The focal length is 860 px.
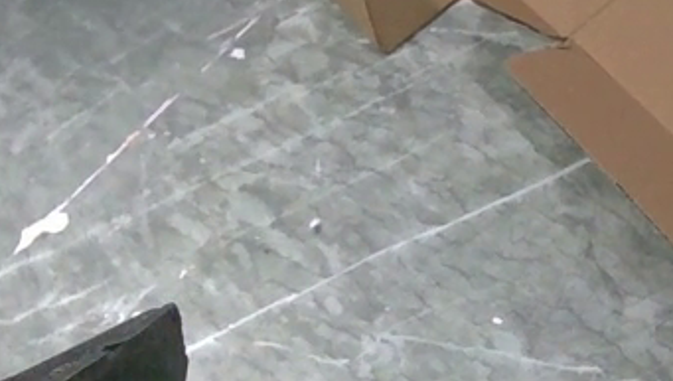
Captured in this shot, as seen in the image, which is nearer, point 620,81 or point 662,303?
point 662,303

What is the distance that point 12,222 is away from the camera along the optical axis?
1.547ft

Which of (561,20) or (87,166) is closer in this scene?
(561,20)

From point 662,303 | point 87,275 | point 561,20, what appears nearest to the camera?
point 662,303

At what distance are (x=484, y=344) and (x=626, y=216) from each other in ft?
0.26

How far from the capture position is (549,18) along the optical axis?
38.7 cm

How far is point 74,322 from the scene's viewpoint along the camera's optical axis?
1.410 feet

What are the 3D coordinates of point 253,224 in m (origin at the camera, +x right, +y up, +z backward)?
(-0.037, -0.016, -0.410)

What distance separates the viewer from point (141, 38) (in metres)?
0.49

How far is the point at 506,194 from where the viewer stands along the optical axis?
363 millimetres

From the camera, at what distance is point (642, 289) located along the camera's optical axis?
0.32 meters

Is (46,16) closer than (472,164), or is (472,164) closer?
(472,164)

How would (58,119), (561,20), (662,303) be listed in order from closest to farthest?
(662,303), (561,20), (58,119)

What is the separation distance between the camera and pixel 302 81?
1.417ft

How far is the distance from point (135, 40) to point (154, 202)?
0.10 m

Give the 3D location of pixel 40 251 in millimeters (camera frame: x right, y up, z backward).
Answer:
(-147, -31, -456)

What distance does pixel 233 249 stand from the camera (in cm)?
40.9

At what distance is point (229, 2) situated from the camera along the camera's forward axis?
1.552 ft

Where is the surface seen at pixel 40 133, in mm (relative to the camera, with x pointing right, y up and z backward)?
(-157, 30, -490)

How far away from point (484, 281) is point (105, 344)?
0.797ft

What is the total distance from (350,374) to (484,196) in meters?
0.10

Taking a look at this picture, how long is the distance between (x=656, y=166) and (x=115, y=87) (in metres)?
0.29

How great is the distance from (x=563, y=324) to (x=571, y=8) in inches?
5.82
